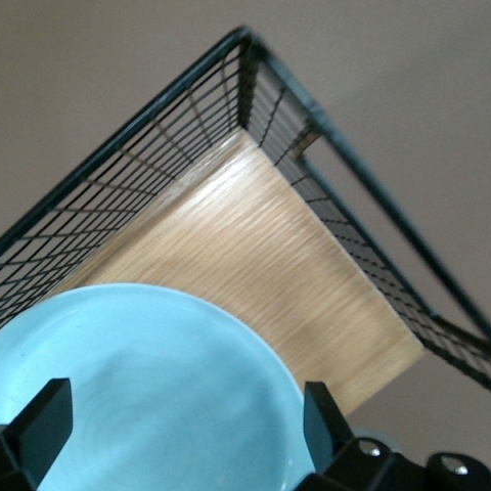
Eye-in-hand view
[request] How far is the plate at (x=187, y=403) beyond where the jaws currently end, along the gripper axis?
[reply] approx. 39 millimeters
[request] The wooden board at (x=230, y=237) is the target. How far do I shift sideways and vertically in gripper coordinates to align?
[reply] 18 millimeters to the right and 59 millimeters up
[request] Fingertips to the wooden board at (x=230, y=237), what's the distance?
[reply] approx. 79 millimeters
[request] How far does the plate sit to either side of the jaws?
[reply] 5 millimeters to the left
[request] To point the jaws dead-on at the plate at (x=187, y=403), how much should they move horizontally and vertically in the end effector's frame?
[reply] 5 millimeters to the left and 26 millimeters down
